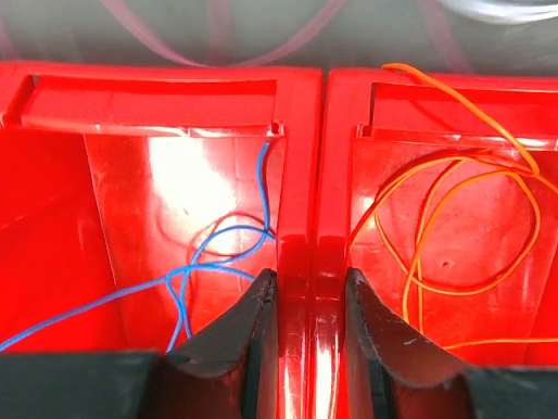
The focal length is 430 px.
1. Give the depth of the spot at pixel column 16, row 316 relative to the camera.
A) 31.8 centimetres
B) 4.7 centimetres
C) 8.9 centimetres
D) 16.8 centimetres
D) 16.8 centimetres
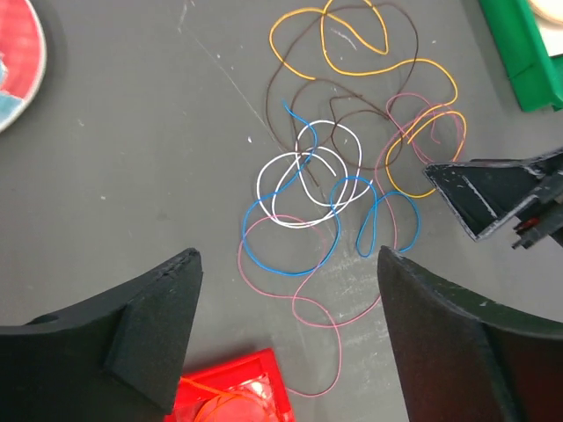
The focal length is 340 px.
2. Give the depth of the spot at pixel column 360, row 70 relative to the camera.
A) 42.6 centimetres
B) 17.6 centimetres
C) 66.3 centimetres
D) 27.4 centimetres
A) 42.6 centimetres
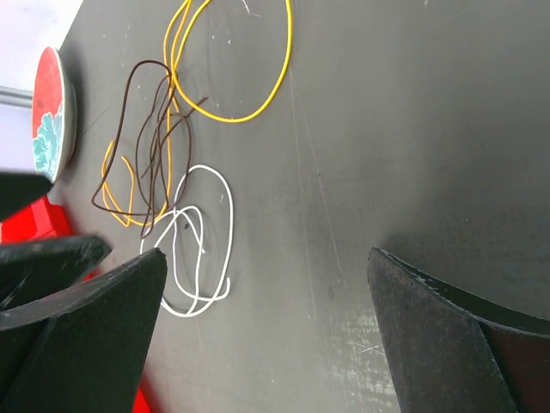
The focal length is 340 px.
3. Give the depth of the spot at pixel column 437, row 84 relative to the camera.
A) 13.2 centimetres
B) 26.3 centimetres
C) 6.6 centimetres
A) 13.2 centimetres
